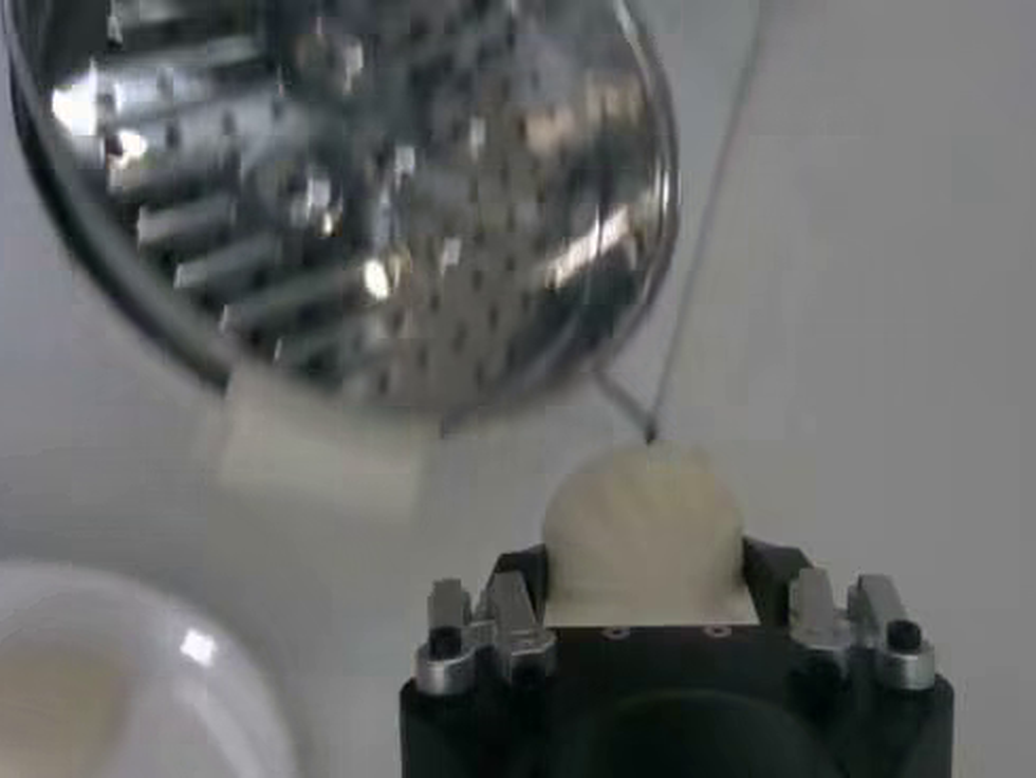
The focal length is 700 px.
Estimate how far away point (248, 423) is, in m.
0.267
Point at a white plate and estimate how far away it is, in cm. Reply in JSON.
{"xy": [191, 658], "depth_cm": 40.1}
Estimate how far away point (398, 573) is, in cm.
49.3
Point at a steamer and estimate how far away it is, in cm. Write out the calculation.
Position in the image: (341, 193)
Endpoints: (49, 209), (677, 209)
Size in pixels = 677 - 49 = 628 px
Real size ≈ 28.6 cm
Distance = focal length * real size / size in pixels = 700 * 28.6 / 628 = 31.9 cm
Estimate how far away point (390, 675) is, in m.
0.481
